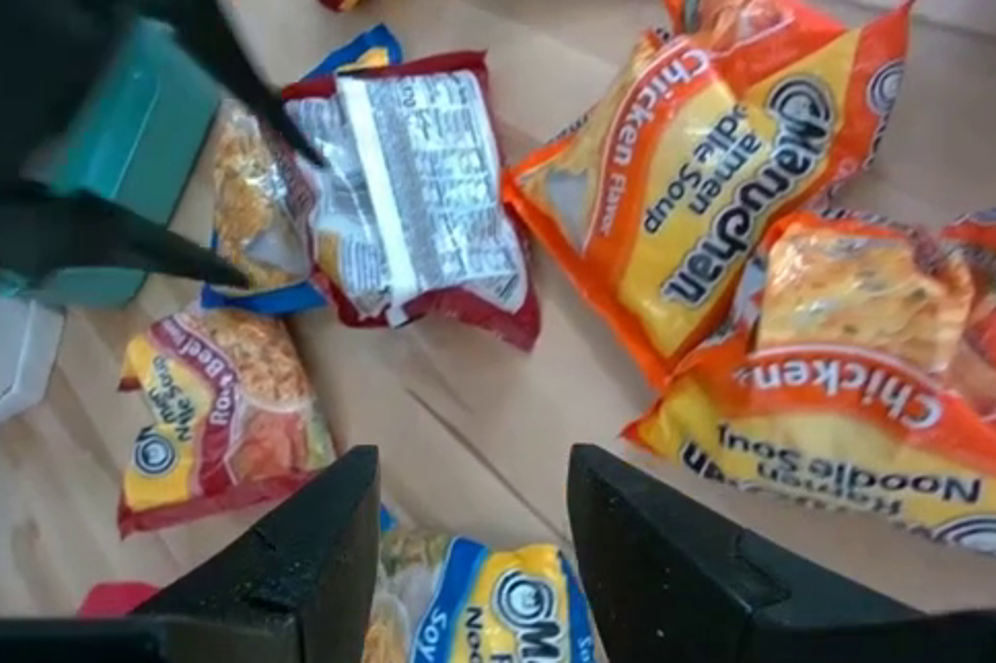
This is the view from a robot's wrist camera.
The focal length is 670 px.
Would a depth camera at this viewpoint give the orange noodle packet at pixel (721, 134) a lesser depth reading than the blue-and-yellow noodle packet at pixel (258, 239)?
yes

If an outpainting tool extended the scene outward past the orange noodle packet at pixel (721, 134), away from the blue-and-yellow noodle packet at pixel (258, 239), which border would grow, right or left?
right

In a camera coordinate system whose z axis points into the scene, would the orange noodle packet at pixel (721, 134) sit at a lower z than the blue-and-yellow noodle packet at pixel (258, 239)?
yes

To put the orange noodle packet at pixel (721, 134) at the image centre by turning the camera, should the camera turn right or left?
right

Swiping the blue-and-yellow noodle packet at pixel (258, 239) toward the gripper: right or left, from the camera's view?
right

